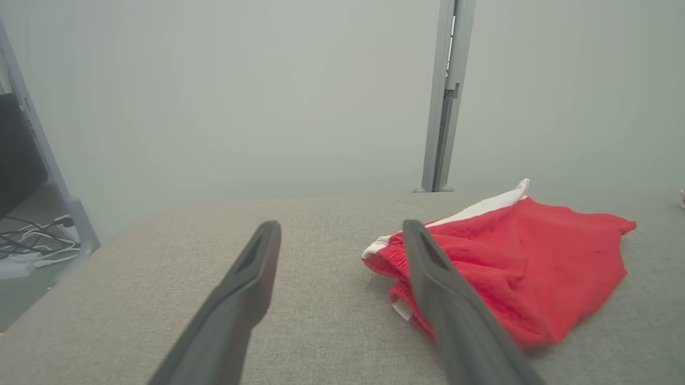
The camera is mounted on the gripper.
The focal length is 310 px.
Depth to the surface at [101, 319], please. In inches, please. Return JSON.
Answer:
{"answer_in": 10.1}
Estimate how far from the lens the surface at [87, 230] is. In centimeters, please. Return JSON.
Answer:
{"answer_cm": 84.3}
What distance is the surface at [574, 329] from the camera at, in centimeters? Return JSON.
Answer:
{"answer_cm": 22.8}
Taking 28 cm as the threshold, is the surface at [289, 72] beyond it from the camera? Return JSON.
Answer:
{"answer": true}
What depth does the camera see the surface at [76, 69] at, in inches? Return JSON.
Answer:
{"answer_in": 25.9}
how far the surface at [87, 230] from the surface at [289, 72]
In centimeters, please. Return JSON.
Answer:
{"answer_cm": 72.0}
